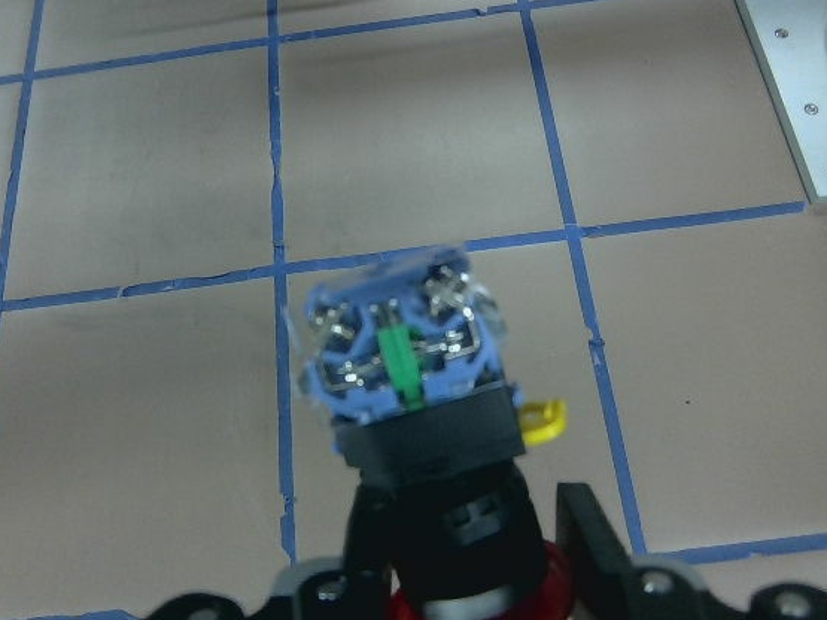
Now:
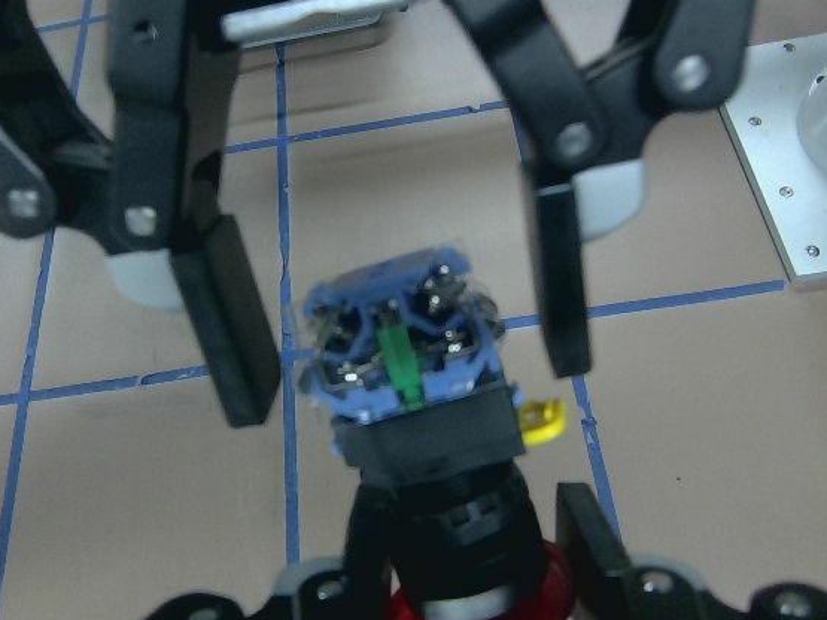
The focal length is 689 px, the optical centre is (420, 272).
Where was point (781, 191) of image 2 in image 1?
[806, 108]
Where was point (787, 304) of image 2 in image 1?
[806, 227]
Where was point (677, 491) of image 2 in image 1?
[685, 414]
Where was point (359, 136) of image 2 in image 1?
[357, 38]
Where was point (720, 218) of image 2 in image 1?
[740, 135]
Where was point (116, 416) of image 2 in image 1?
[97, 329]
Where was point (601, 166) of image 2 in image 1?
moved
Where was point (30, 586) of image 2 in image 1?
[8, 502]
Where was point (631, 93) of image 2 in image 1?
moved
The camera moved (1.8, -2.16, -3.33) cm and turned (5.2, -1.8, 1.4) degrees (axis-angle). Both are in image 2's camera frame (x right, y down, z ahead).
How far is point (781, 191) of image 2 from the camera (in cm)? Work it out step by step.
In image 1: (806, 108)
Lens distortion: small
With the camera's turn undone = (806, 108) rotated by (-5.2, 1.8, -1.4) degrees = (824, 161)
Shift in x = 824 - 781 = 43 px
Pixels from centre = 824 - 420 = 404 px
Depth = (focal length × move right - pixels from centre × move ahead) / shift = (689 × 1.8 - 404 × (-3.33)) / 43 = (1240.2 - (-1345.32)) / 43 = 2585.52 / 43 = 60.1 cm
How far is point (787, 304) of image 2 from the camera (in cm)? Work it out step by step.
In image 1: (806, 227)
Lens distortion: small
With the camera's turn undone = (806, 227) rotated by (-5.2, 1.8, -1.4) degrees = (833, 280)
Shift in x = 833 - 787 = 46 px
Pixels from centre = 833 - 420 = 413 px
Depth = (focal length × move right - pixels from centre × move ahead) / shift = (689 × 1.8 - 413 × (-3.33)) / 46 = (1240.2 - (-1375.29)) / 46 = 2615.49 / 46 = 56.9 cm
